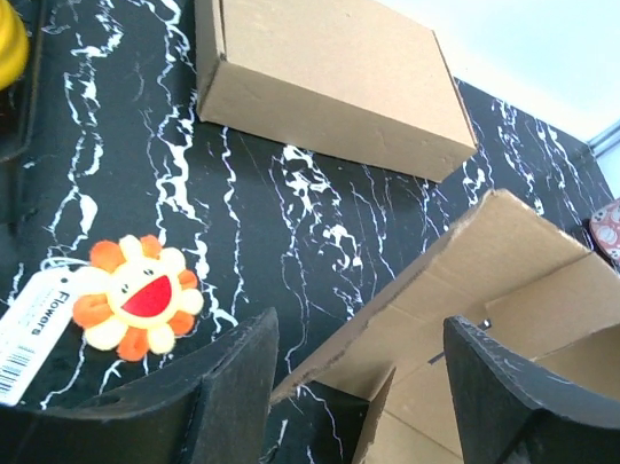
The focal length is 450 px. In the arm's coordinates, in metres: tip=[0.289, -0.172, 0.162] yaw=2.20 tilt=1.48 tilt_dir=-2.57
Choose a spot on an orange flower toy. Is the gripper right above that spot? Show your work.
Orange flower toy: at (132, 297)
Spot straight below the gripper: (221, 427)
Gap right in the picture: about -0.067 m
Gap up in the picture: about 0.055 m
Picture right, in the arm's axes = (cos(yaw), sin(yaw)) = (cos(2.20), sin(2.20)) = (-0.589, 0.808)
Picture up, in the arm's axes = (-sin(yaw), cos(yaw)) = (-0.808, -0.589)
Move = gap right * picture right + gap up * picture up = -0.067 * (-0.589, 0.808) + 0.055 * (-0.808, -0.589) = (-0.005, -0.087) m
New position = tip + move = (0.289, -0.172) + (-0.005, -0.087) = (0.284, -0.259) m
Length of the move = sqrt((-0.005)^2 + (-0.087)^2) = 0.087 m
Lined up (within 0.02 m)? 0.087 >= 0.02, so no
